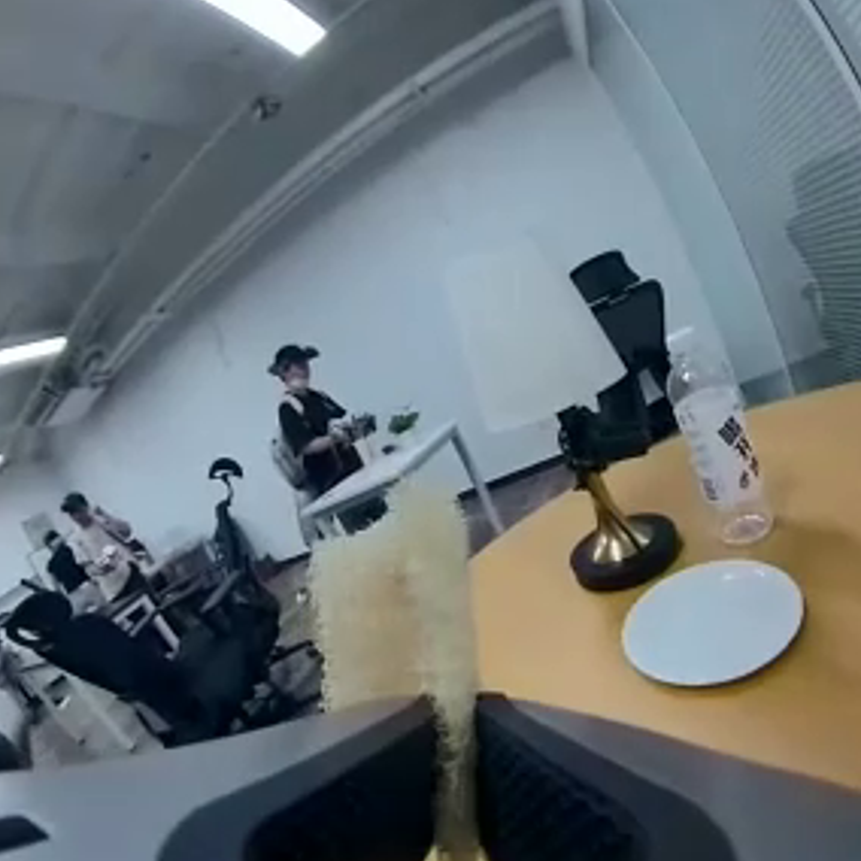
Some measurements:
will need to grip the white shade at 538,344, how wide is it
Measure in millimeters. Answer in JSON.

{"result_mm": 122}

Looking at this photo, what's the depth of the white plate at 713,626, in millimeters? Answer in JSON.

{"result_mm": 351}

